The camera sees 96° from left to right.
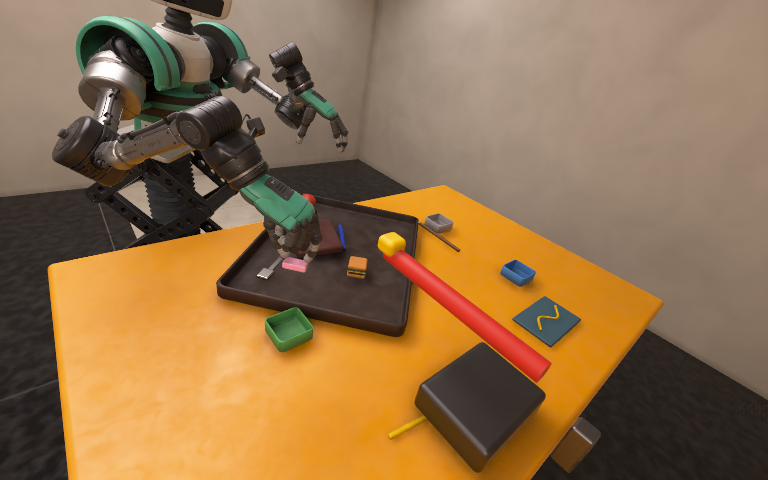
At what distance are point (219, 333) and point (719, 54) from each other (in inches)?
93.15

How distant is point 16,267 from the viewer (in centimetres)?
171.5

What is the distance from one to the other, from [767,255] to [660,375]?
75.8cm

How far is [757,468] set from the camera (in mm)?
1441

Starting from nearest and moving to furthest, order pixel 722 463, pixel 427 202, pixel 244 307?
pixel 244 307
pixel 427 202
pixel 722 463

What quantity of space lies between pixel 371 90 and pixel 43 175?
265.6 cm

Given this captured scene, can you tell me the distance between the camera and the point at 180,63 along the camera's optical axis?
2.888 feet

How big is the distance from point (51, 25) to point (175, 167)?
180.8cm

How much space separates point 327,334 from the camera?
685 mm

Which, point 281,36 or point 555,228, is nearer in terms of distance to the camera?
point 555,228

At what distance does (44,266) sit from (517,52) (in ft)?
9.858

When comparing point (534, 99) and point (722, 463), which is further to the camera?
point (534, 99)

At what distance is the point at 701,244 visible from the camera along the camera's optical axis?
1839 mm

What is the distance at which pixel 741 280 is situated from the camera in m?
1.754

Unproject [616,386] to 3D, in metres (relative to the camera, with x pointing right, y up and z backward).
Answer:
(1.131, -0.713, -1.693)

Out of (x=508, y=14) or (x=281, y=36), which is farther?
(x=281, y=36)

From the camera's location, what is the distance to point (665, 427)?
1.538 meters

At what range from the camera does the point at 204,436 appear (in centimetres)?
49.1

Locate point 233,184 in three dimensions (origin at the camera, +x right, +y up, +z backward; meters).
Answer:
(-0.201, 0.074, -0.466)

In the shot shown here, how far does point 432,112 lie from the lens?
2979 mm

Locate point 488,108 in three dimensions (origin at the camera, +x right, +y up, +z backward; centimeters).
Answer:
(77.4, 97.5, -258.0)

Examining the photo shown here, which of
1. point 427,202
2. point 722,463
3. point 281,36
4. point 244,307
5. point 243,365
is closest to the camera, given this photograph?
point 243,365

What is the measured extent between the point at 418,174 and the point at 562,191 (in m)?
1.319
